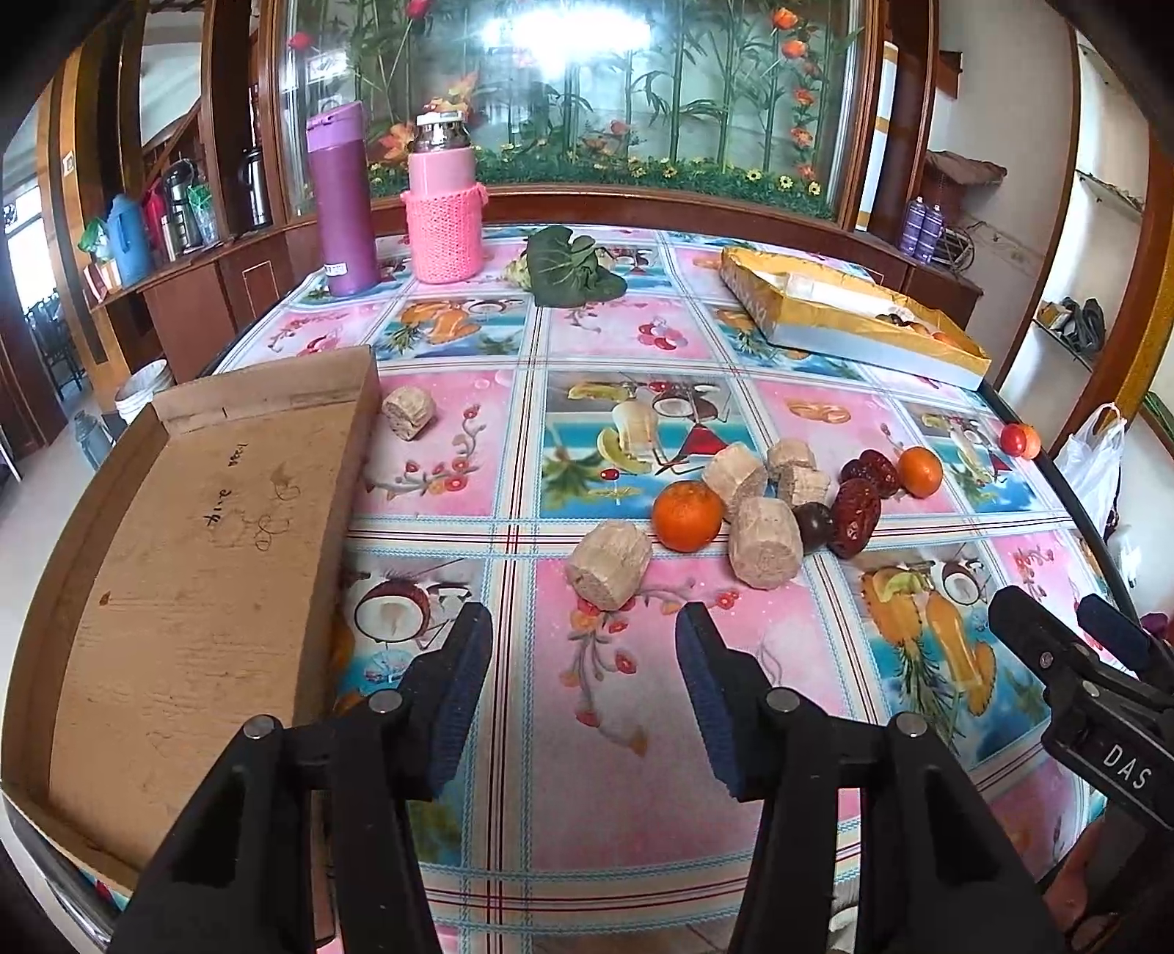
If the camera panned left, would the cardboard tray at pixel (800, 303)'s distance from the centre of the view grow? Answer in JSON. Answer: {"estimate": "yes"}
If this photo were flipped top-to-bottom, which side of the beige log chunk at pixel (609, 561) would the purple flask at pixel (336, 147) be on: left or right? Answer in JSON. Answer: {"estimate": "left"}
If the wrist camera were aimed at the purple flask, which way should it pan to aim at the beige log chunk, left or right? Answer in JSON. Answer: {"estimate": "right"}
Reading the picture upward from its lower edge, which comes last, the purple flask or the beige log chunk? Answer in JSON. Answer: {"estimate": "the purple flask"}
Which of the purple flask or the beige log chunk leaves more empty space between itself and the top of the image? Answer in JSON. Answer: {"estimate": "the beige log chunk"}
